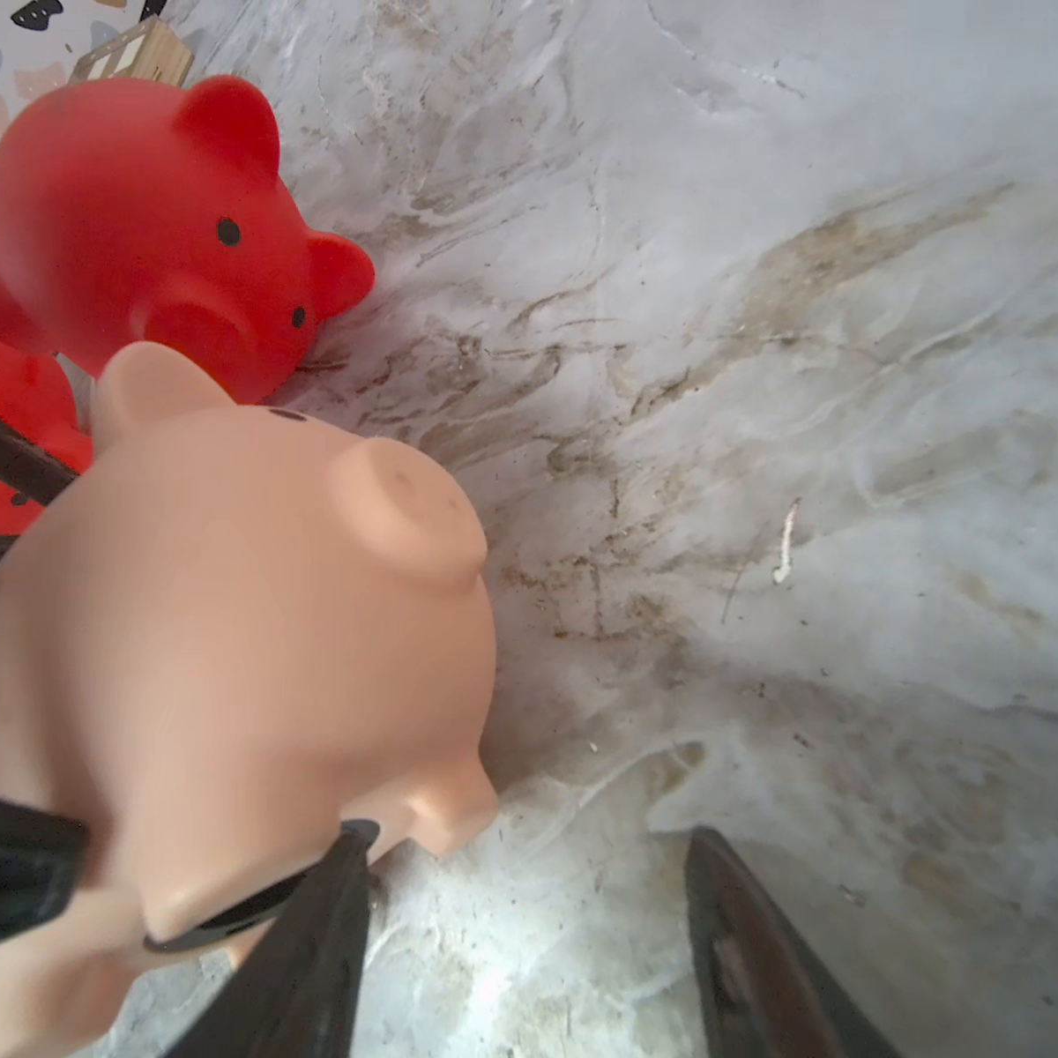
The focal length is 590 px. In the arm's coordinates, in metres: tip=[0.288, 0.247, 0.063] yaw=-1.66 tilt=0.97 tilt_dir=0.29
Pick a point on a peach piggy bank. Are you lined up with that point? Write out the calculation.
Peach piggy bank: pixel (214, 681)
Where the gripper would land if it went straight down: (633, 848)
Error right in the picture ≈ -0.032 m
Error up in the picture ≈ 0.023 m
Picture right, in the arm's axes = (cos(yaw), sin(yaw)) = (cos(-1.66), sin(-1.66)) = (-0.089, -0.996)
Picture up, in the arm's axes = (-sin(yaw), cos(yaw)) = (0.996, -0.089)
Move = error right × picture right + error up × picture up = -0.032 × (-0.089, -0.996) + 0.023 × (0.996, -0.089) = (0.026, 0.030) m
New position = tip + move = (0.288, 0.247) + (0.026, 0.030) = (0.314, 0.277) m
Length of the move = √(0.026² + 0.030²) = 0.040 m
Lined up (within 0.02 m)? 0.040 ≥ 0.02, so no
